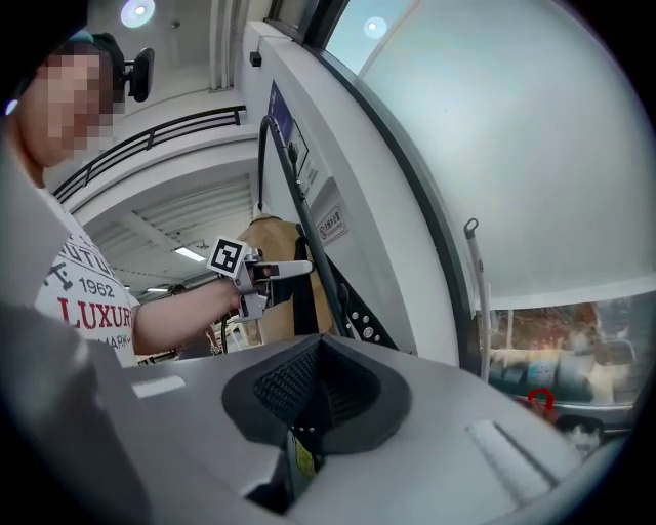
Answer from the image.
**From the camera, how far is the pole at (309, 237)?**
Approx. 29.0 centimetres

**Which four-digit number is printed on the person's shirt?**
1962

**Tell me the distance from the viewpoint to the spot at pixel (336, 152).**
Approx. 43.4 centimetres

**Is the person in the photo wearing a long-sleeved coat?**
No, a short-sleeved shirt.

**What distance separates the spot at pixel (454, 360) from the spot at pixel (358, 238)?**
Approx. 67.4 centimetres

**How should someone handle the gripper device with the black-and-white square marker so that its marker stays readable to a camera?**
Hold it by its grip and keep fingers off the square marker.

**closest to cam between the spot at pixel (452, 305) and the spot at pixel (220, 199)?**
The spot at pixel (452, 305)

